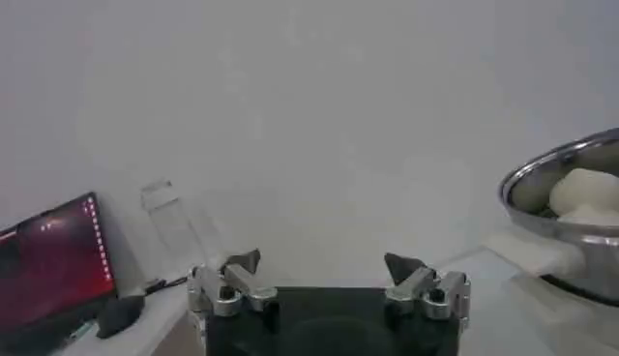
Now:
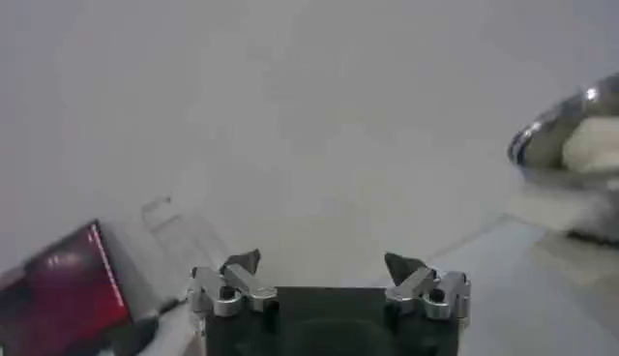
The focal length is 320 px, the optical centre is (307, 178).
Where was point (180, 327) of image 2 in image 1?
[165, 308]
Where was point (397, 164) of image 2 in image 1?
[393, 181]
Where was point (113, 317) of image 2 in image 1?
[99, 291]
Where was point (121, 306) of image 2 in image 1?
[108, 280]
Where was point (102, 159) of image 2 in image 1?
[107, 134]
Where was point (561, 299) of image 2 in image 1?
[528, 331]
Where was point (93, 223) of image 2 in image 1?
[90, 196]
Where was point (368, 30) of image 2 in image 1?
[385, 49]
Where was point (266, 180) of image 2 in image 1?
[266, 178]
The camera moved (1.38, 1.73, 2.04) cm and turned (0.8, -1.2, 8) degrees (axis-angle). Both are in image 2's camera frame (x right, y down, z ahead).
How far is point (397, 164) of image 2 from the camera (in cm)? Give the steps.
Match in image 1: (393, 181)
Lens distortion: small
Corrected for the turn = (393, 181) rotated by (-0.8, 1.2, -8) degrees = (400, 173)
Shift in y = 173 − 164 = 9 px, too small to triangulate
Estimated depth ≈ 65.9 cm
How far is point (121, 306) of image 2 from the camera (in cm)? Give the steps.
Match in image 1: (108, 280)
Lens distortion: small
Corrected for the turn = (108, 280) rotated by (-0.8, 1.2, -8) degrees = (132, 310)
Shift in x = 132 − 121 = 11 px
Pixels from centre = 132 − 307 = -175 px
Depth = (focal length × move right − pixels from centre × move ahead) / shift = (320 × 1.38 − (-175) × 2.04) / 11 = (441.6 − (-357)) / 11 = 798.6 / 11 = 72.6 cm
